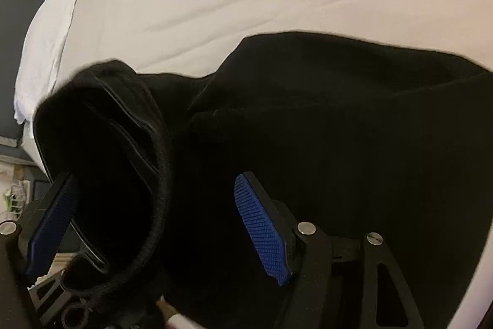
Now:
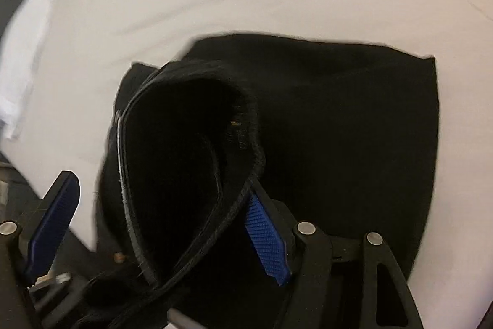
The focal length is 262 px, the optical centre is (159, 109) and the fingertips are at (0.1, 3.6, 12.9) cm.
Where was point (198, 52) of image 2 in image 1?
[249, 52]
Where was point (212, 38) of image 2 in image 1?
[268, 35]
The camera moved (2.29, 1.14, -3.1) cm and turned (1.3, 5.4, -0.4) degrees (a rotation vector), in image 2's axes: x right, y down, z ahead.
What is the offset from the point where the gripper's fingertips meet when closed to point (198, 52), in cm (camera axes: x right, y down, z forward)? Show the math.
In image 1: (249, 52)
Lens distortion: too large to triangulate
Estimated depth ≈ 29.3 cm
Right of the camera ≈ 4.5 cm
Down from the camera ≈ -6.5 cm
Offset = (right, down, depth) - fingertips = (4.5, -6.5, 29.3) - (0.1, 3.6, 12.9) = (4.4, -10.1, 16.4) cm
Between the fingers? no
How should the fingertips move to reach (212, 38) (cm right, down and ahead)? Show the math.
In image 1: (268, 35)
Lens distortion: too large to triangulate
Estimated depth ≈ 28.2 cm
Right of the camera ≈ 5.9 cm
Down from the camera ≈ -8.0 cm
Offset = (right, down, depth) - fingertips = (5.9, -8.0, 28.2) - (0.1, 3.6, 12.9) = (5.8, -11.6, 15.3) cm
Between the fingers? no
